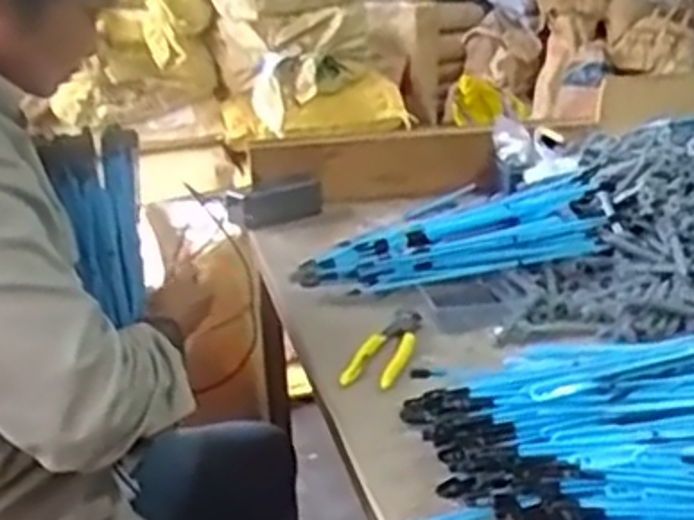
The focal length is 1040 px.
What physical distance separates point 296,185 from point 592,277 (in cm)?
50.5

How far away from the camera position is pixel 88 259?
1.063 m

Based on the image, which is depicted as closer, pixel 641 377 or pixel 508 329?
pixel 641 377

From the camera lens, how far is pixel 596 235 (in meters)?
1.115

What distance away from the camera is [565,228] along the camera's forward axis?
1127 millimetres

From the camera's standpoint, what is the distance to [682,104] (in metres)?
1.543

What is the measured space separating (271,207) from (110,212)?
0.444 metres

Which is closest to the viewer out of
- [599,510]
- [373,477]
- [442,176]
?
[599,510]

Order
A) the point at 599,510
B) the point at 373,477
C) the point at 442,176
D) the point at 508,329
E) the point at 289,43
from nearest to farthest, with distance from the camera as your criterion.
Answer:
the point at 599,510
the point at 373,477
the point at 508,329
the point at 442,176
the point at 289,43

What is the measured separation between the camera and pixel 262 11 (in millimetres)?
2229

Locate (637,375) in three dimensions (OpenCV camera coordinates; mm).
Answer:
(208, 83, 729)

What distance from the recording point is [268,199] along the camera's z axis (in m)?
1.448

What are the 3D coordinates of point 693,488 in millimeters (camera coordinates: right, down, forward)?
(226, 150, 663)

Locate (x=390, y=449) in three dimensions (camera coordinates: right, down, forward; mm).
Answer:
(34, 149, 811)

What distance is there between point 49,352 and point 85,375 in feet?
0.112

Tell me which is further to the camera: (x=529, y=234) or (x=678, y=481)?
(x=529, y=234)

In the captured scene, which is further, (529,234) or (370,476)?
(529,234)

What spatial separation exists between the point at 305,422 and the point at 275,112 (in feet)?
2.441

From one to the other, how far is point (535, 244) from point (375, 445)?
1.258 ft

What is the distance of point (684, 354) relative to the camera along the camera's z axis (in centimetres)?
75.4

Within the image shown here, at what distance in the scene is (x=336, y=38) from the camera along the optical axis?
7.783ft

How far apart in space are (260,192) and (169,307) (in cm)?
38.4

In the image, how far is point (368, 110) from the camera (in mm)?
2450
